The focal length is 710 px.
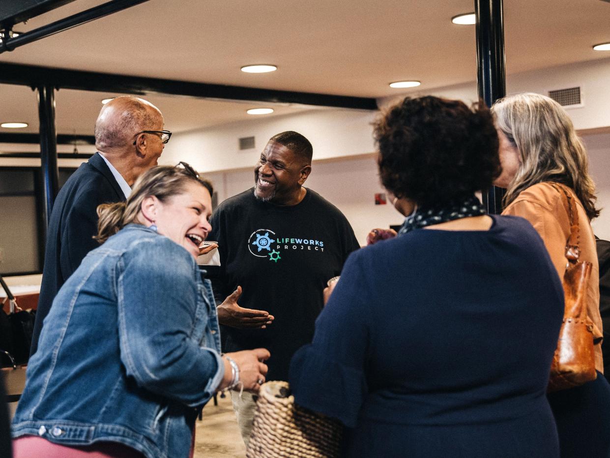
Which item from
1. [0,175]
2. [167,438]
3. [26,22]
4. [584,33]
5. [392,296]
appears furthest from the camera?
[0,175]

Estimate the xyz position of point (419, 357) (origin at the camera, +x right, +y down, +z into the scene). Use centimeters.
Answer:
(21, 23, 129)

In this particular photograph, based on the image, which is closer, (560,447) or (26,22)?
(560,447)

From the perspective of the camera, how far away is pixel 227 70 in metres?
5.91

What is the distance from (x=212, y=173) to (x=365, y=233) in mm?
2949

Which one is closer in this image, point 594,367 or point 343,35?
point 594,367

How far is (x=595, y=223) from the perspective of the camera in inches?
254

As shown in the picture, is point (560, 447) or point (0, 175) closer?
point (560, 447)

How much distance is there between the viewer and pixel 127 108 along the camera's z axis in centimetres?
243

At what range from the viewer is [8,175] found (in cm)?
1074

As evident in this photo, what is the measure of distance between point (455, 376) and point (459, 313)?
117 millimetres

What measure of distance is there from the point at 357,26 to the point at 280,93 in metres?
2.68

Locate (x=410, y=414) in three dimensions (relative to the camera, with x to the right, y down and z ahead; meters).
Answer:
(0.20, 0.35, 1.32)

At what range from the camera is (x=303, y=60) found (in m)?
5.55

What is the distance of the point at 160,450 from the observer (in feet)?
4.93

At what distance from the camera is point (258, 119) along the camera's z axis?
9242 millimetres

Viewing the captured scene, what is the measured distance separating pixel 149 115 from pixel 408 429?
156 cm

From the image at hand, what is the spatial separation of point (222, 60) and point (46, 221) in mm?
2085

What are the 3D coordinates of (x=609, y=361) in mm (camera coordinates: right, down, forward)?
(1112, 483, 2580)

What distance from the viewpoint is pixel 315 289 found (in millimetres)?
2891

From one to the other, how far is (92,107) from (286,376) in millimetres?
5725

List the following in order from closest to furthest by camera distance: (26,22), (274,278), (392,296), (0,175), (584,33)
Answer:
(392,296)
(274,278)
(26,22)
(584,33)
(0,175)

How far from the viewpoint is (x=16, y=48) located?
16.1 feet
